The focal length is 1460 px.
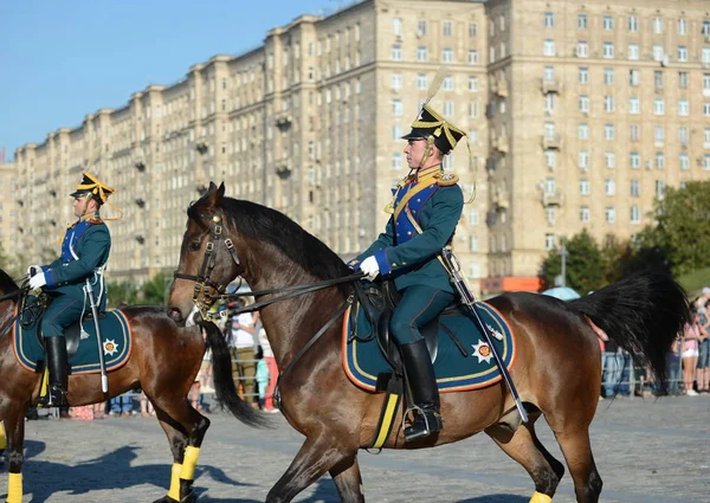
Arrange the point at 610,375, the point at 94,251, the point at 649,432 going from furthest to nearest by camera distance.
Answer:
1. the point at 610,375
2. the point at 649,432
3. the point at 94,251

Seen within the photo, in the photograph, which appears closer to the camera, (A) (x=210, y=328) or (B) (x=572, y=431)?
(B) (x=572, y=431)

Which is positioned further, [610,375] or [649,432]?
[610,375]

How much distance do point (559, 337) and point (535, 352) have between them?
0.26m

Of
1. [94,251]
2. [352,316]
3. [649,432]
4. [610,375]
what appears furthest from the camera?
[610,375]

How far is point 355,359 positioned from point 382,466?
281 inches

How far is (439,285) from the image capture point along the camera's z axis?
1095 cm

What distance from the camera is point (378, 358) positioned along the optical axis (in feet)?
34.9

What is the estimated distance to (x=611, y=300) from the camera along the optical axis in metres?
12.2

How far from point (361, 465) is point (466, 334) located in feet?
22.5

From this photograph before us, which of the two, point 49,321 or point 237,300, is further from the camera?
point 49,321

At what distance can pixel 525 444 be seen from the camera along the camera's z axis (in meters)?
11.8

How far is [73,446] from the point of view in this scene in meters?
21.4

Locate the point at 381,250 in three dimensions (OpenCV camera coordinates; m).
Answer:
(0.19, -0.01, 10.62)

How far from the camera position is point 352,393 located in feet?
34.4

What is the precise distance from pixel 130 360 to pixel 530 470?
5.16 metres

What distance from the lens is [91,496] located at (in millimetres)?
14922

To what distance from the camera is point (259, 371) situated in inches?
1133

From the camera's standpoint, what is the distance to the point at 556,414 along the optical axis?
11.4m

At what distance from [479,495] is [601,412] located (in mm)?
13182

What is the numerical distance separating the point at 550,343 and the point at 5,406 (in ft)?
19.1

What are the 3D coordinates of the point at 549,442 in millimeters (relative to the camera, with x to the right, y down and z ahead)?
(2719, 2661, 20344)

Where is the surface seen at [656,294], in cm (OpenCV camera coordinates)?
(253, 36, 1221)
